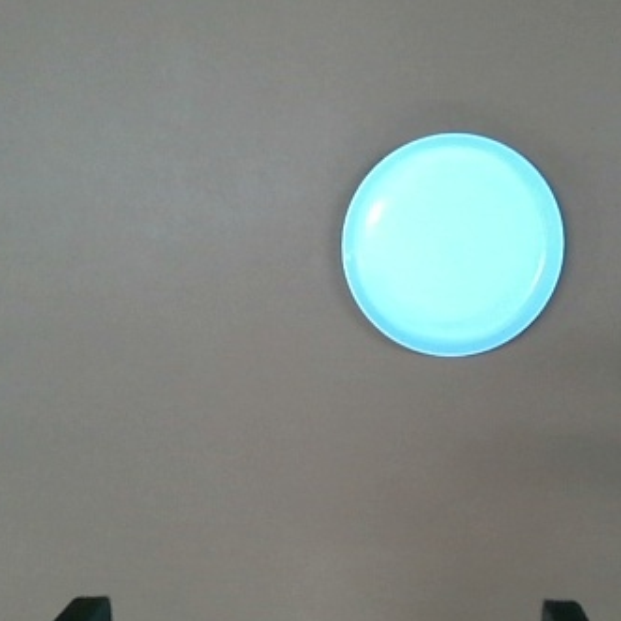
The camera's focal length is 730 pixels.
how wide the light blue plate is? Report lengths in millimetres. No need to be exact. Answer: 186
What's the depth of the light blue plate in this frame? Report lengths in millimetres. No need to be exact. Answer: 621
